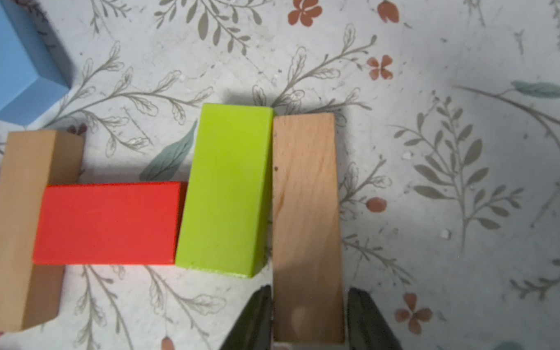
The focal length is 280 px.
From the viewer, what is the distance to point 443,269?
0.322 feet

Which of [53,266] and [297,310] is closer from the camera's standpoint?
[297,310]

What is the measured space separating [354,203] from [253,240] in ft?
0.13

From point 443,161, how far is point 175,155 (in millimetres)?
114

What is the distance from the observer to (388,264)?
0.338 feet

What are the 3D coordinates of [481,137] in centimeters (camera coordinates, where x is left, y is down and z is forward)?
(-7.9, -1.4, 9.9)

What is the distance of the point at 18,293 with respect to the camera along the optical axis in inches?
4.81

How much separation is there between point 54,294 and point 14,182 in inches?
1.83

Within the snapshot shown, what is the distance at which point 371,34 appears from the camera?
11.4cm

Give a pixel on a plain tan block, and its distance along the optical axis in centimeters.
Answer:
(306,214), 9.8 centimeters

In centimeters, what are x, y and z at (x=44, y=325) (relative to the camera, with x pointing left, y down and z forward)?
(9.7, 5.8, 13.5)

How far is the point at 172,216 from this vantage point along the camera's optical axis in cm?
11.1

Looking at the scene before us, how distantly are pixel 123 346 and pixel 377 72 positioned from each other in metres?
0.15

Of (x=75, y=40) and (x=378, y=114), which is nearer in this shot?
(x=378, y=114)

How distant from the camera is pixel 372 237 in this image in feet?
0.35

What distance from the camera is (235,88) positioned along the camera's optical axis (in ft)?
0.42

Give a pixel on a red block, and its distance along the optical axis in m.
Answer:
(107, 222), 0.117 m

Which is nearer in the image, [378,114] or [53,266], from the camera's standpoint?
[378,114]

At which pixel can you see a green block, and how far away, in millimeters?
(227,187), 107 millimeters

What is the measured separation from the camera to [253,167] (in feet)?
0.35
